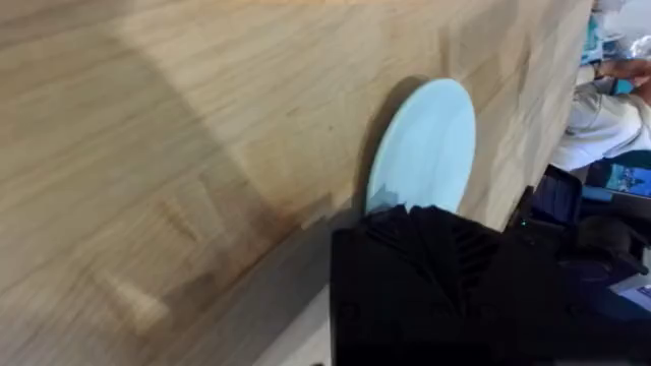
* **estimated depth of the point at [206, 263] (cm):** 12.4
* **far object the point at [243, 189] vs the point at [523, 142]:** point at [523, 142]
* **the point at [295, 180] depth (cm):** 15.0
